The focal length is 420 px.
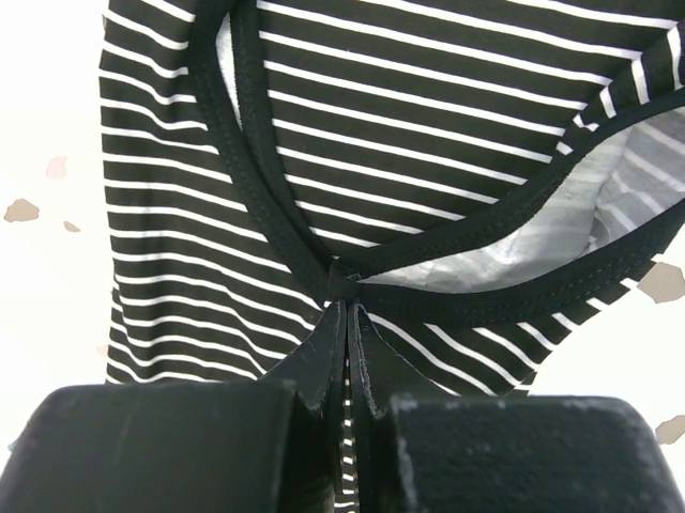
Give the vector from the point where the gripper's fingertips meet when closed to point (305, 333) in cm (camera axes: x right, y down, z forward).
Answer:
(-1.9, 1.3, 3.6)

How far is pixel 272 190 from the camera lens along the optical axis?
0.553ft

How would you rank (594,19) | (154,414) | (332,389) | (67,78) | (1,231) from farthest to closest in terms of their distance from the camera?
1. (1,231)
2. (67,78)
3. (594,19)
4. (332,389)
5. (154,414)

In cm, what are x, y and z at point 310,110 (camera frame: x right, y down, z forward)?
(-1.5, -5.8, 15.8)

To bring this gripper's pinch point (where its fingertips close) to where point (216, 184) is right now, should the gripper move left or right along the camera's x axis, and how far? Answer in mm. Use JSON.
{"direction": "left", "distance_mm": 54}

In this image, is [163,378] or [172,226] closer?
[172,226]

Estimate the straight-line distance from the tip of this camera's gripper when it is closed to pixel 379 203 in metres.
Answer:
0.047

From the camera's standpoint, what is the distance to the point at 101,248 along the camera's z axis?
7.38 inches

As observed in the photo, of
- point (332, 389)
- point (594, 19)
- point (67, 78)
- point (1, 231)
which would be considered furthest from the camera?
point (1, 231)

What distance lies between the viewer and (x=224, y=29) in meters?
0.152

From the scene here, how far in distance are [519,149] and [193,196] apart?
0.131m

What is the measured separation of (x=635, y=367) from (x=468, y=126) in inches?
4.87

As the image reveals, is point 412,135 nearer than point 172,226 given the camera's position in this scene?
Yes

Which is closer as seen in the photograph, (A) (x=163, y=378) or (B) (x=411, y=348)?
(B) (x=411, y=348)

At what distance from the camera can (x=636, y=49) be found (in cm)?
13.8

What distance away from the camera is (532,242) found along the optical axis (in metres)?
0.164

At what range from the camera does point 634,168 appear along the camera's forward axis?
0.153 meters

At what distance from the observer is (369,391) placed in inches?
2.89

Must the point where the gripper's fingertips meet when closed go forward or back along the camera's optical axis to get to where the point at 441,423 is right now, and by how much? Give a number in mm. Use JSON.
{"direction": "back", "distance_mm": 118}

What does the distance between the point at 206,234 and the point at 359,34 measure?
3.94 inches

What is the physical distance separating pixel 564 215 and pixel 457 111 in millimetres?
58

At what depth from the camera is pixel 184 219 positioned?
0.590ft

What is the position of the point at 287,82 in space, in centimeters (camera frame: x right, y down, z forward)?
(-2.4, -6.7, 15.6)

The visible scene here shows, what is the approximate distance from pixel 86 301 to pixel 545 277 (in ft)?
0.669

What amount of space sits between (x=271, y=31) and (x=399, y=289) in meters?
0.108

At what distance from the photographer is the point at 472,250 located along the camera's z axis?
167mm

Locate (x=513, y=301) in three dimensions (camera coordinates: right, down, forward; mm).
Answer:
(63, 15, 164)
